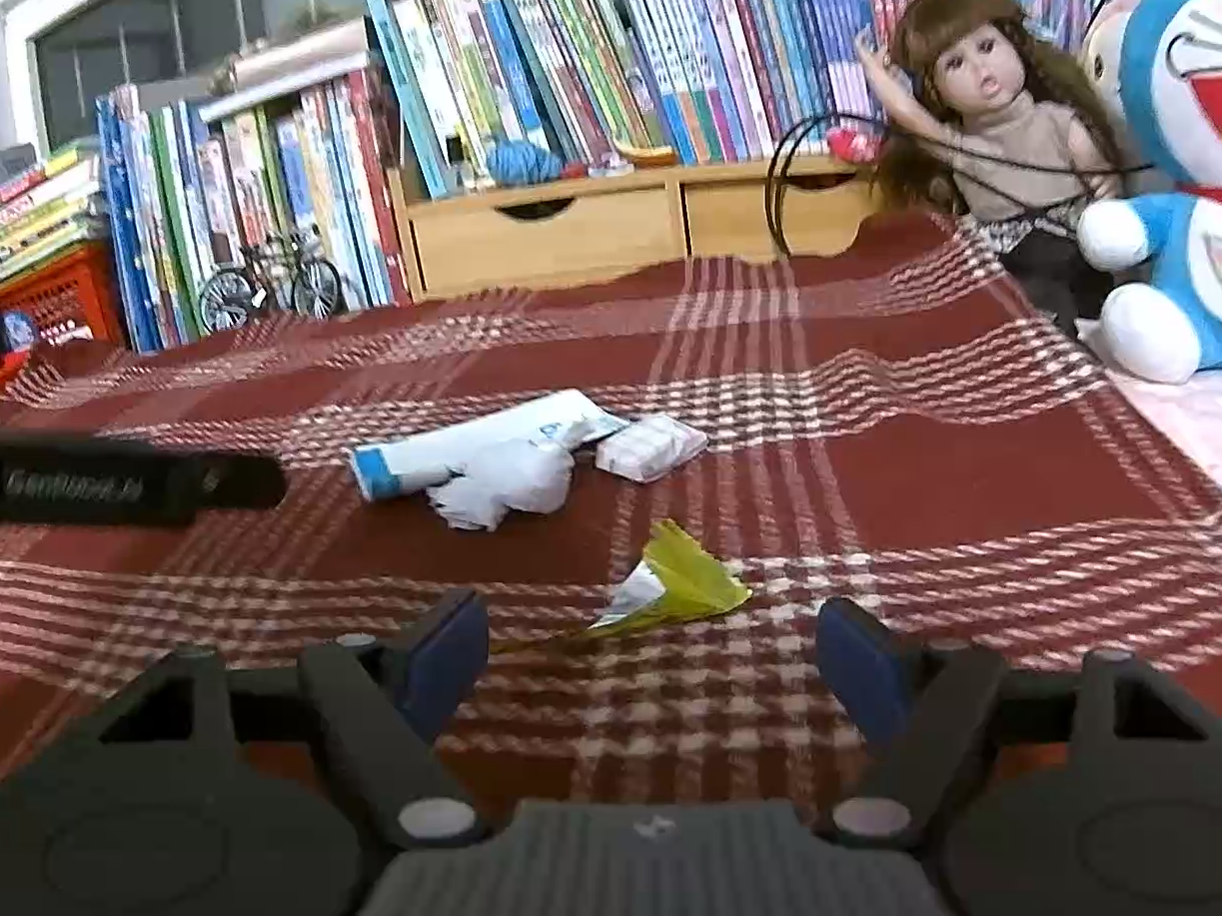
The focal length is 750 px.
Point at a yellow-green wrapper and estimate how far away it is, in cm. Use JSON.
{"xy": [670, 581], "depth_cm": 22.2}
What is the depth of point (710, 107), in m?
0.608
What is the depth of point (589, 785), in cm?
16.8
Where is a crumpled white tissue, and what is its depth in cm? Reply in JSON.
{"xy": [495, 487], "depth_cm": 28.3}
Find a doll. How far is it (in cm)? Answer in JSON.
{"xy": [984, 119], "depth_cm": 47.4}
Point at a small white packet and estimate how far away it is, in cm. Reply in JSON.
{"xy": [651, 447], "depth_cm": 30.2}
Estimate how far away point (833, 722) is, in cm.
17.5
